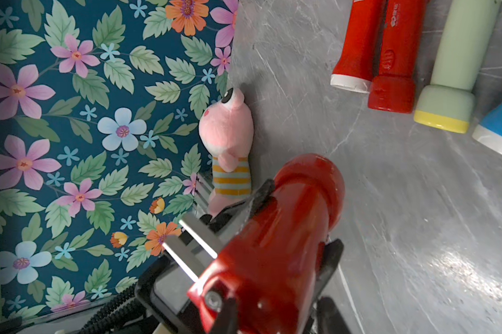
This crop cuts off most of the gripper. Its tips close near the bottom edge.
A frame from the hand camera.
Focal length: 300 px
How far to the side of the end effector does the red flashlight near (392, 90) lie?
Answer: right 117 mm
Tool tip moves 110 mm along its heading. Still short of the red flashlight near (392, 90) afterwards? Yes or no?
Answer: yes
